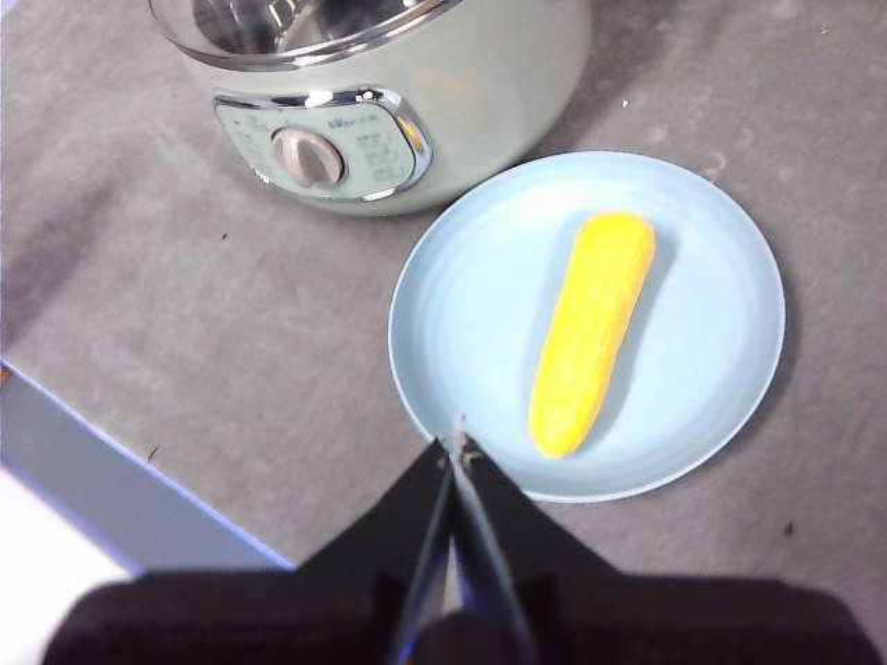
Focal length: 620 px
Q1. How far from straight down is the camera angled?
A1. Roughly 31°

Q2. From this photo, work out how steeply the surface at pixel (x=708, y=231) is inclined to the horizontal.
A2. Roughly 33°

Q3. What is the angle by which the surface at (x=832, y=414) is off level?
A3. Roughly 0°

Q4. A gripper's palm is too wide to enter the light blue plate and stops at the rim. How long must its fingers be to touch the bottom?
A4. Roughly 2 cm

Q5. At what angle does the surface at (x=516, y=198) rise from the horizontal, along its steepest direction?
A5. Roughly 42°

